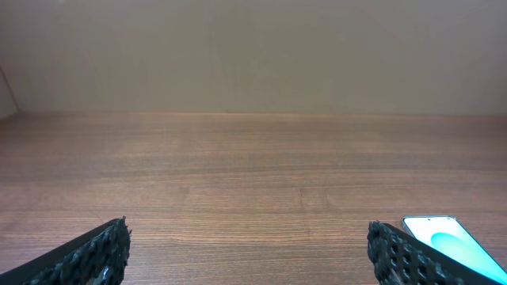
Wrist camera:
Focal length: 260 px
**Question:** Where along the depth axis is the phone, counting from the camera? Round it. Reply in plain English.
**Answer:** The phone has a depth from the camera of 0.31 meters.

**Question:** How far sideways must you move the gripper to be aligned with the phone? Round it. Reply in plain English.
**Answer:** The lateral move that lines the hand up with the phone is 0.23 meters right.

